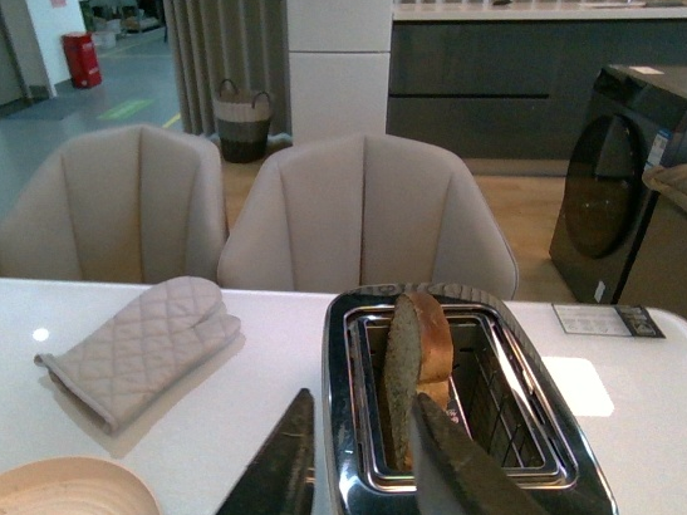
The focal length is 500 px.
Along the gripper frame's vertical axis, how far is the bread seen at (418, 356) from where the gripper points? down: 4.2 in
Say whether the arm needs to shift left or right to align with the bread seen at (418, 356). right
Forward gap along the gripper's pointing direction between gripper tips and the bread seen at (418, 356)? about 6.3 in
